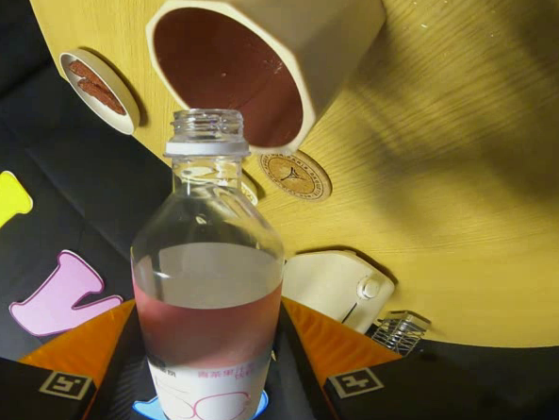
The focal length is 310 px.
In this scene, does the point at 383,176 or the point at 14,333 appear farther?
the point at 14,333

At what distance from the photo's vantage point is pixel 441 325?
19.80 inches

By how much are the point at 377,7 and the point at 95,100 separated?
1.907 feet

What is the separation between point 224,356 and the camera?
108mm

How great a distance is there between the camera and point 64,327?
55.6 centimetres

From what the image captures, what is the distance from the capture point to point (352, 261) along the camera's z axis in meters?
0.400

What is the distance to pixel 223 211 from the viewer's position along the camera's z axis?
10.8 centimetres

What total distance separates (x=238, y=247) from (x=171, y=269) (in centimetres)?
2.5

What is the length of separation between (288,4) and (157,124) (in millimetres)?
482

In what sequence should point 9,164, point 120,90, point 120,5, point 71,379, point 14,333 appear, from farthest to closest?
1. point 9,164
2. point 14,333
3. point 120,90
4. point 120,5
5. point 71,379

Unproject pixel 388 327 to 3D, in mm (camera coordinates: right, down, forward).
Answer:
(225, 263, 543)

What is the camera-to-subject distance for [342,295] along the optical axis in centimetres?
37.9

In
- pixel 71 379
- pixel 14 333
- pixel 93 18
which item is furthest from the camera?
pixel 14 333

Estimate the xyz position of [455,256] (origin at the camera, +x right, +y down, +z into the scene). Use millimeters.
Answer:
(207, 65, 313)

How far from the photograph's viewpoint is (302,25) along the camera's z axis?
8.5cm

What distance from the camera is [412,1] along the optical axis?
12.7 cm

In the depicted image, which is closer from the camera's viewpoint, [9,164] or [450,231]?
[450,231]

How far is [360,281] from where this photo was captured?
39.2cm

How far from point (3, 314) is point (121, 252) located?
1.344 feet

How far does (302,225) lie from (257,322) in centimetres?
38.0

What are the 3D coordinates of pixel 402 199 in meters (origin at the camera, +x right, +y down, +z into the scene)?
(0.125, -0.009, 0.296)

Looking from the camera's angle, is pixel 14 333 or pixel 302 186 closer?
pixel 302 186

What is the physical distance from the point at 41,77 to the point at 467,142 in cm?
107.9
